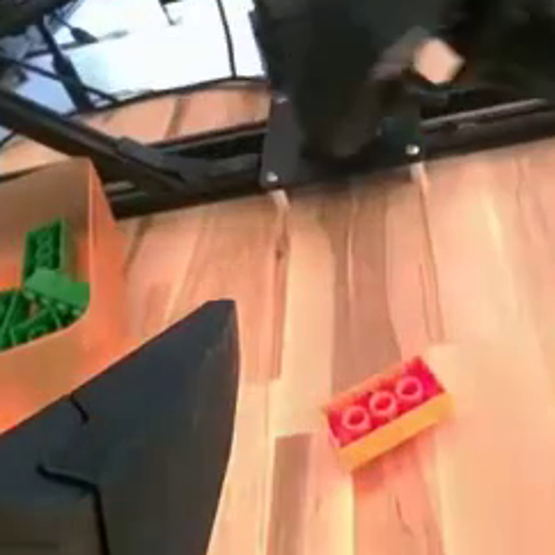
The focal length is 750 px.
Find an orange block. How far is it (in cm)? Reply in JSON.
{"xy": [391, 407], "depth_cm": 38.7}
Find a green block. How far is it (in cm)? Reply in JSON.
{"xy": [44, 246], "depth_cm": 56.1}
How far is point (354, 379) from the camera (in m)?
0.433
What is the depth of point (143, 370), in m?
0.081
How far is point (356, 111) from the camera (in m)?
0.204
